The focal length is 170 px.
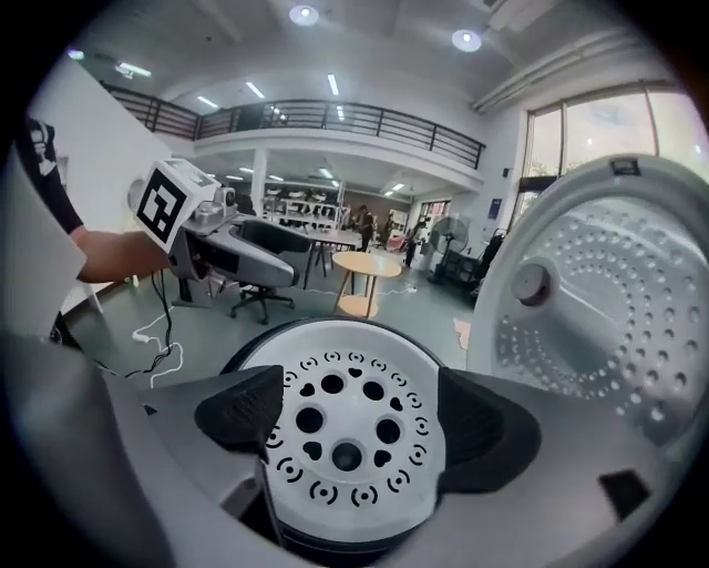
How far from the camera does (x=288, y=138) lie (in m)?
3.502

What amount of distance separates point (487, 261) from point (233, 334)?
4544 mm

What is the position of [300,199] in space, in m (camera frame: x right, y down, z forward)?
(-1.758, -2.777, 4.668)

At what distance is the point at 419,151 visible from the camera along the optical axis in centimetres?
348.5

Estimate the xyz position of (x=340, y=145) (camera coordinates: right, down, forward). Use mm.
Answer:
(-456, -3768, 3623)

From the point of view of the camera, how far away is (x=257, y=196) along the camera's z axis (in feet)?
14.115

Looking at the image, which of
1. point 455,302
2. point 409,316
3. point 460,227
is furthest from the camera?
point 460,227

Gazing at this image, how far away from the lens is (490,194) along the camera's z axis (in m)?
3.385

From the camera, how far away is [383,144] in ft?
11.413

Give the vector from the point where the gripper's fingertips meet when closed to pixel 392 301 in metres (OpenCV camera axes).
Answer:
(0.587, 0.142, 2.674)

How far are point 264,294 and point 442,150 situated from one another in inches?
219.35

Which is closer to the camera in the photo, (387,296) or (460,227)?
(387,296)

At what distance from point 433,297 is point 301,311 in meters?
2.502

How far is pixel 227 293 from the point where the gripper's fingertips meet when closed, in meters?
2.572

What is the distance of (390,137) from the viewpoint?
360.0 cm

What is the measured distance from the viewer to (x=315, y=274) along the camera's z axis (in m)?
3.214

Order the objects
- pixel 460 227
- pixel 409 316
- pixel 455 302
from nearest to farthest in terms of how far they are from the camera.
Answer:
1. pixel 409 316
2. pixel 455 302
3. pixel 460 227

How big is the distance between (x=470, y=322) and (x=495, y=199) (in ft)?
10.721

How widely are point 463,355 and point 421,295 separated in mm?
1599

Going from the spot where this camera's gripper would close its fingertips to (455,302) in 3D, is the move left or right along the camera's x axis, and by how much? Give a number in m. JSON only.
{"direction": "right", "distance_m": 2.022}

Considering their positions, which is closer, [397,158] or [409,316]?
[409,316]

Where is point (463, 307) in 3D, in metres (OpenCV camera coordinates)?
(2.076, 0.359, 2.995)

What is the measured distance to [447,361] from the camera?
166.7 centimetres

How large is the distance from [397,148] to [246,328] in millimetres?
4945

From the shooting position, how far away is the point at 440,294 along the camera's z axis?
11.262ft

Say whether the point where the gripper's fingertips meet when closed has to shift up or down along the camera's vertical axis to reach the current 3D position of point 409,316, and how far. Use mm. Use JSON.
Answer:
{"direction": "down", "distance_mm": 345}
